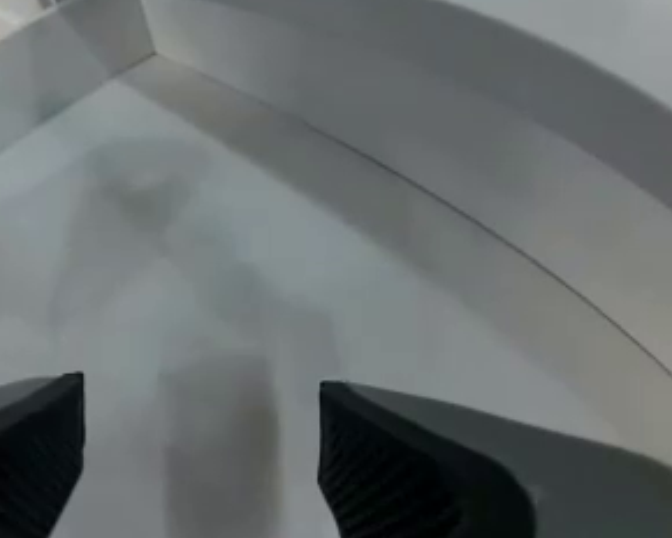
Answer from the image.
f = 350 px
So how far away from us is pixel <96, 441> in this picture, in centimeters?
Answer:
Close to 11.8cm.
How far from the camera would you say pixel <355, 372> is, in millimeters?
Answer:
Around 156mm.
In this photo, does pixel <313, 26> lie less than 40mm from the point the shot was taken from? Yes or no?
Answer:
No
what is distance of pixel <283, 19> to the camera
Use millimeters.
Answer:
Somewhere near 79mm.
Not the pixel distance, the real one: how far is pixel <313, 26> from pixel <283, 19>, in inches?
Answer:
roughly 0.4in
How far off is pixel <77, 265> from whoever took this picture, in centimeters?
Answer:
Around 14.9cm.
